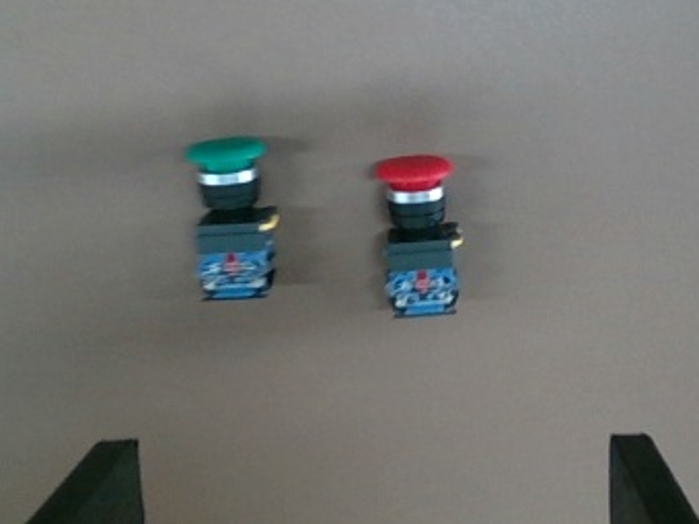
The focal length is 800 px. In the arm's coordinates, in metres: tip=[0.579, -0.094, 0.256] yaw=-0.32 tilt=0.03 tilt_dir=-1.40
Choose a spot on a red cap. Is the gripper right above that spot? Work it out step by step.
Red cap: at (412, 173)
Going straight down, the gripper lands at: (394, 213)
Gap right in the image ≈ 0.009 m
Gap up in the image ≈ 0.021 m
Image right, in the arm's axes = (cos(yaw), sin(yaw)) = (cos(-0.32), sin(-0.32)) = (0.949, -0.315)
Image up, in the arm's axes = (-sin(yaw), cos(yaw)) = (0.315, 0.949)
Move = gap right × image right + gap up × image up = 0.009 × (0.949, -0.315) + 0.021 × (0.315, 0.949) = (0.015, 0.017) m
New position = tip + move = (0.579, -0.094) + (0.015, 0.017) = (0.594, -0.077) m
Length of the move = √(0.015² + 0.017²) = 0.023 m
Lined up (within 0.02 m)? 0.023 ≥ 0.02, so no
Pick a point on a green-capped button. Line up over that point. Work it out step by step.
Green-capped button: at (221, 157)
Going straight down, the gripper lands at: (394, 213)
Gap right in the image ≈ -0.084 m
Gap up in the image ≈ 0.030 m
Image right, in the arm's axes = (cos(yaw), sin(yaw)) = (cos(-0.32), sin(-0.32)) = (0.949, -0.315)
Image up, in the arm's axes = (-sin(yaw), cos(yaw)) = (0.315, 0.949)
Move = gap right × image right + gap up × image up = -0.084 × (0.949, -0.315) + 0.030 × (0.315, 0.949) = (-0.070, 0.055) m
New position = tip + move = (0.579, -0.094) + (-0.070, 0.055) = (0.509, -0.039) m
Length of the move = √((-0.070)² + 0.055²) = 0.089 m
Lined up before the move (within 0.02 m)? 0.089 ≥ 0.02, so no
